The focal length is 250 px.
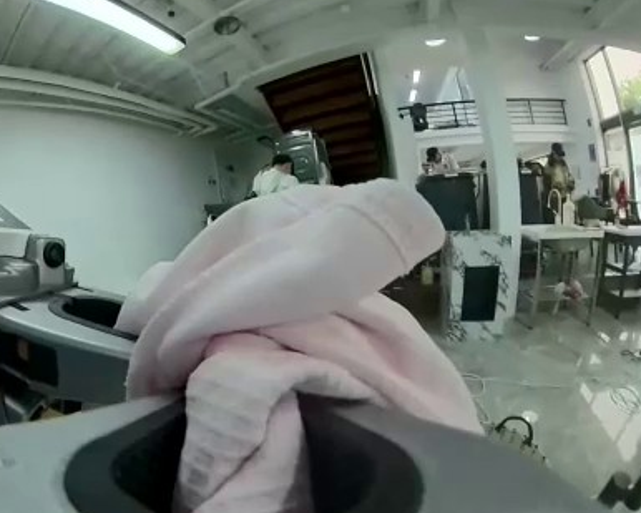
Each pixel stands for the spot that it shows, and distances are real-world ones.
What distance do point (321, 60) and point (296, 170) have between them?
120.2 centimetres

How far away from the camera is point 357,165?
400.7cm

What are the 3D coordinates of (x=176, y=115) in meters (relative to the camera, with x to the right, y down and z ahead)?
(-1.665, -1.799, 2.524)

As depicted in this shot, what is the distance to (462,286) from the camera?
6.175 feet

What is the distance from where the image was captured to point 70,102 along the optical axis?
139.5cm

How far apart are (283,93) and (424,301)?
2908mm

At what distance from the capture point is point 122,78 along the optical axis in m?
1.791

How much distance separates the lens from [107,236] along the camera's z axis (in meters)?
2.020

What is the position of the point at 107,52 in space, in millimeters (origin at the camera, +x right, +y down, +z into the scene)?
(-1756, -1938, 1360)

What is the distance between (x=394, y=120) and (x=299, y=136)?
100.3 cm

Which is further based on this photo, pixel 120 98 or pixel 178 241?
pixel 178 241

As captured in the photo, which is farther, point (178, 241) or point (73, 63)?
point (178, 241)

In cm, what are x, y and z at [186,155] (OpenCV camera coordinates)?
(-191.5, -156.3, 323.8)

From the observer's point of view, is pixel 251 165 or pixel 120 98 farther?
pixel 251 165

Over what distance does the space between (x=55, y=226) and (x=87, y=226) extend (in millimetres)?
336

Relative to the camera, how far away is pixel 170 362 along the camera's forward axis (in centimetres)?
7.1

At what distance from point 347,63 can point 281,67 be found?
753mm

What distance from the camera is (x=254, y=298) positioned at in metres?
0.079

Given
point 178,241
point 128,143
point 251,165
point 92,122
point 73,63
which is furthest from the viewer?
point 251,165

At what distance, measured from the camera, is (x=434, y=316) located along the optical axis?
7.869ft

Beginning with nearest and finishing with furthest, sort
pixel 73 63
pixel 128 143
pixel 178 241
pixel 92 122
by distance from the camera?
pixel 73 63 → pixel 92 122 → pixel 128 143 → pixel 178 241

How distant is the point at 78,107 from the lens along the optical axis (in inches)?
58.21

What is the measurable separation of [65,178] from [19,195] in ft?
1.633
